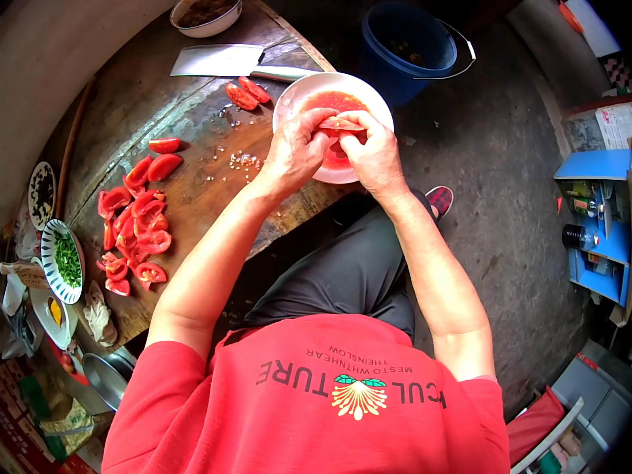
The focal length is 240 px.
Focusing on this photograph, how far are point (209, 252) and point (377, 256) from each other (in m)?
0.230

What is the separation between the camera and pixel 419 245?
0.262 m

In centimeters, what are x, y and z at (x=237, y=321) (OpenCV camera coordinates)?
(-13.0, 14.3, 37.7)

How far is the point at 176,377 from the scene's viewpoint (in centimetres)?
17.0

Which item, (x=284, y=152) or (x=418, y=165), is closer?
(x=284, y=152)

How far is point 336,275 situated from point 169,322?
0.238 meters

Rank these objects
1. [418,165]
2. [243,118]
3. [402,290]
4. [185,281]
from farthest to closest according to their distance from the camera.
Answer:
[418,165]
[402,290]
[243,118]
[185,281]

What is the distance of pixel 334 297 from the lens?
0.358m

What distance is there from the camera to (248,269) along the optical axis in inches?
39.26

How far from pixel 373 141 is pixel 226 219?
0.606 ft

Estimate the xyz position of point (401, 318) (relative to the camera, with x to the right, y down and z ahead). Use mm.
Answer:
(150, 139, 386)

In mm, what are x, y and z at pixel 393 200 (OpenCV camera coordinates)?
(88, -41, 263)

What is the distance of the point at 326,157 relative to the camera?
0.360 metres

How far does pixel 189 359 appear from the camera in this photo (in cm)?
19.9

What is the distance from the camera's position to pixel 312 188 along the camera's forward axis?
378mm

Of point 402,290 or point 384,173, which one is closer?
point 384,173

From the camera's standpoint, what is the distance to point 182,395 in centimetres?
15.8

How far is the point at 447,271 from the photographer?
0.822 feet

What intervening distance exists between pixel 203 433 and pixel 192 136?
16.41 inches

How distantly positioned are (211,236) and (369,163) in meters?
0.192

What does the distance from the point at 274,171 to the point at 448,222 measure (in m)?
0.990

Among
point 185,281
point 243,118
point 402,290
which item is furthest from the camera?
point 402,290
